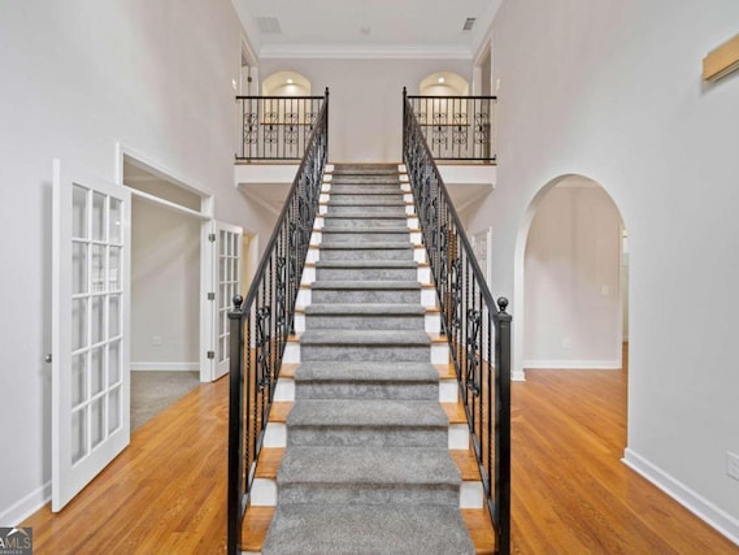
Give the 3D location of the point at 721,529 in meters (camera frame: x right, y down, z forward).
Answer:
(1.78, 1.27, 2.06)

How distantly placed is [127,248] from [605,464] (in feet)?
12.1

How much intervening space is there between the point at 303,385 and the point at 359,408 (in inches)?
15.5

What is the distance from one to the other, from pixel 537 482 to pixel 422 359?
1.02 metres

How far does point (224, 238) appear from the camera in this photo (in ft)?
16.3

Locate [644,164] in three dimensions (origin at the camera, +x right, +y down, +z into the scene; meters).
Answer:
(1.81, -0.74, 2.68)

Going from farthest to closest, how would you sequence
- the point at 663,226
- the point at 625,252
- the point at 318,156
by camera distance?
the point at 625,252 → the point at 318,156 → the point at 663,226

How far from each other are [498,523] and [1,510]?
2.37 metres

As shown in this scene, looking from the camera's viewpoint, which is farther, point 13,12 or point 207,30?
point 207,30

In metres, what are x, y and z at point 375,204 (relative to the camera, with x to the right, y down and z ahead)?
(0.07, -0.85, 4.70)

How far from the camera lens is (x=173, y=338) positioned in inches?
209

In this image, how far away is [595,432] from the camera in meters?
3.37

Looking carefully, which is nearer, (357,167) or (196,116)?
(196,116)

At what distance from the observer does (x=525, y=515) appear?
2196 mm

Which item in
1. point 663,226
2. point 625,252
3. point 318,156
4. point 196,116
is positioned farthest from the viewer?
point 625,252

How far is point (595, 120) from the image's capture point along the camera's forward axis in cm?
326

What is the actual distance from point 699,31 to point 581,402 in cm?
327

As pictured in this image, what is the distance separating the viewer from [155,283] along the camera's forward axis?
5.30 metres

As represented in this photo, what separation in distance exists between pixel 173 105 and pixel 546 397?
4733 mm

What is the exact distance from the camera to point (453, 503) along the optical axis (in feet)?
6.58

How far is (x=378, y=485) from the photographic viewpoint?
199cm

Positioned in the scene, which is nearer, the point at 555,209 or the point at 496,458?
the point at 496,458

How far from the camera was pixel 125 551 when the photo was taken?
1.87 m
